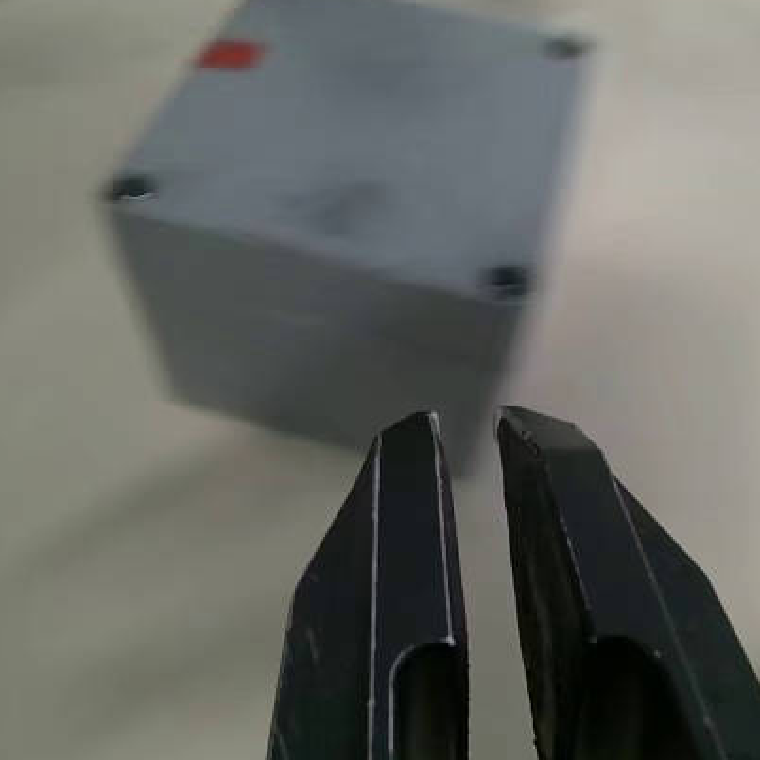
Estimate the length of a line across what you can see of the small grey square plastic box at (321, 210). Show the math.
True size ≈ 6.6 cm
Endpoints: (122, 167), (542, 259)
Size in pixels = √((542 − 122)² + (259 − 167)²) = 430 px
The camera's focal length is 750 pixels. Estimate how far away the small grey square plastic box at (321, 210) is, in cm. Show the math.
Distance = focal length × true size ÷ size in pixels = 750 × 6.6 ÷ 430 = 11.5 cm
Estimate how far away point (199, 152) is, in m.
0.117
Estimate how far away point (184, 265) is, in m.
0.118
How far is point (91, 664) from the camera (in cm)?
12.2
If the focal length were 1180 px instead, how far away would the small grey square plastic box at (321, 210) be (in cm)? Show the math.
Distance = focal length × true size ÷ size in pixels = 1180 × 6.6 ÷ 430 = 18.1 cm
